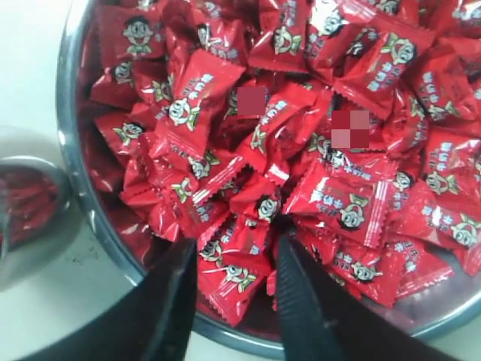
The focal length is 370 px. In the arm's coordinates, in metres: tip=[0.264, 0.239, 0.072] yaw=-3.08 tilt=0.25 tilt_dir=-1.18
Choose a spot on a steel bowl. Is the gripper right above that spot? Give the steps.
Steel bowl: at (438, 310)
Where the gripper would land: (244, 224)
Gap right in the picture ≈ 0.091 m
Gap up in the picture ≈ -0.040 m
Picture right, in the arm's axes = (cos(yaw), sin(yaw)) = (cos(-3.08), sin(-3.08)) = (-0.998, -0.062)
Picture up, in the arm's axes = (-sin(yaw), cos(yaw)) = (0.062, -0.998)
Move = gap right × picture right + gap up × picture up = 0.091 × (-0.998, -0.062) + (-0.040) × (0.062, -0.998) = (-0.093, 0.034) m
Target = tip + move = (0.264, 0.239) + (-0.093, 0.034) = (0.171, 0.273) m
Length of the move = √((-0.093)² + 0.034²) = 0.099 m
Lined up (within 0.02 m)? 0.099 ≥ 0.02, so no
